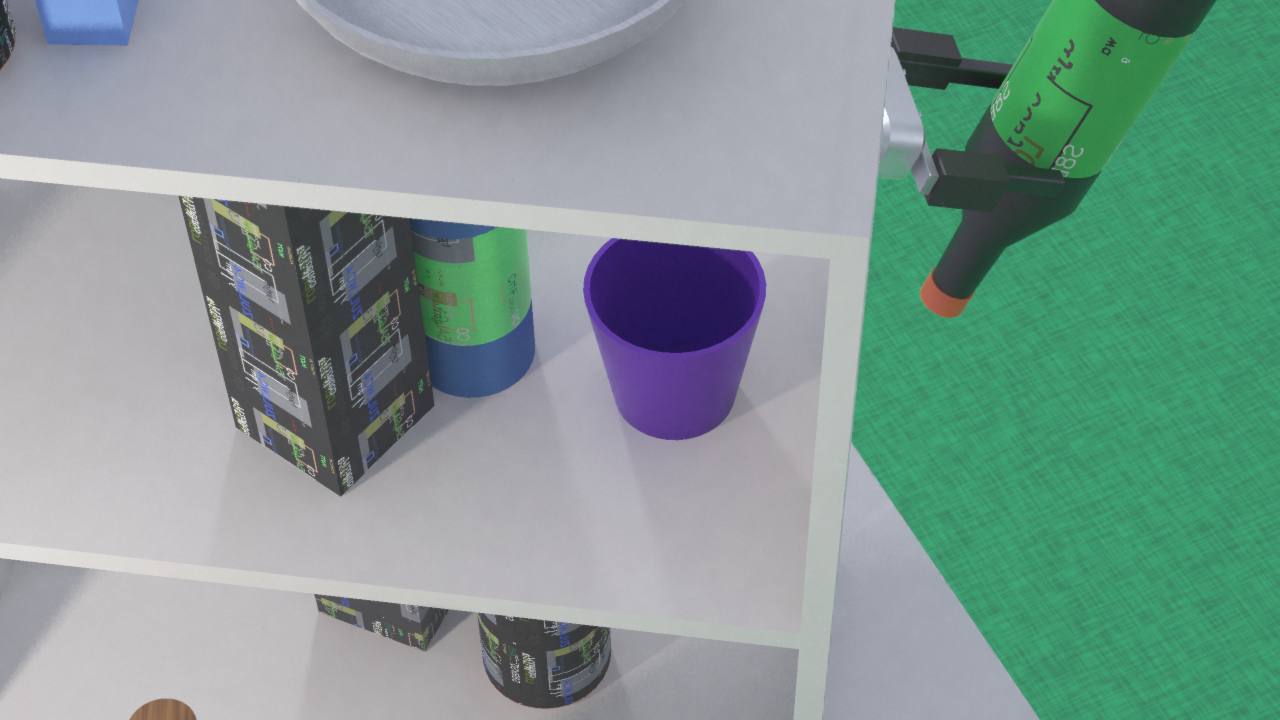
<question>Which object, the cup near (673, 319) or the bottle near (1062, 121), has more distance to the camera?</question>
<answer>bottle</answer>
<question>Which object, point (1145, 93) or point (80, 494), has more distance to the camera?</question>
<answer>point (1145, 93)</answer>
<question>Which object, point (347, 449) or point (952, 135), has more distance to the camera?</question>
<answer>point (952, 135)</answer>
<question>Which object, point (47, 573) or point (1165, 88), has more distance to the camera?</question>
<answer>point (1165, 88)</answer>
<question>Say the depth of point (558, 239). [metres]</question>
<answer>1.17</answer>
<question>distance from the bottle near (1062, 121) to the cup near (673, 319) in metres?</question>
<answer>0.31</answer>
